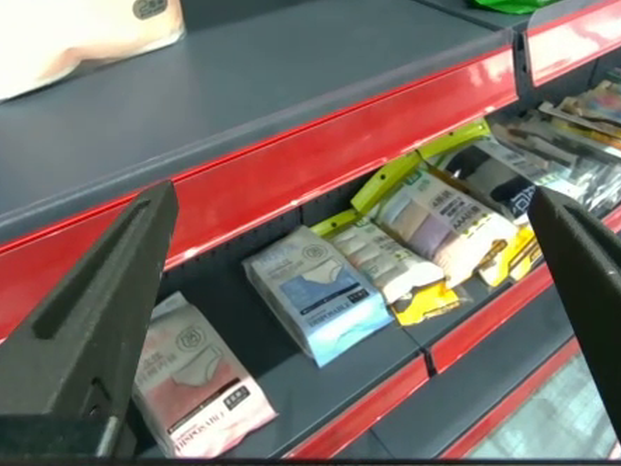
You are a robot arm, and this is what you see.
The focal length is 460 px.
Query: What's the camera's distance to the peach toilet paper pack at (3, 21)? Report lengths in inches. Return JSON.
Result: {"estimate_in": 10.1}
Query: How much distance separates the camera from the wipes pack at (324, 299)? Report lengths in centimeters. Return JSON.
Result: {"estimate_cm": 62.8}
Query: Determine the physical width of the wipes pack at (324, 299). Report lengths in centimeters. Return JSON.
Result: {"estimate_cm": 12.7}
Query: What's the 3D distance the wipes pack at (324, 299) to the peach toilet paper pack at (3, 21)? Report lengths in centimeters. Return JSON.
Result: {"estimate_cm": 46.8}
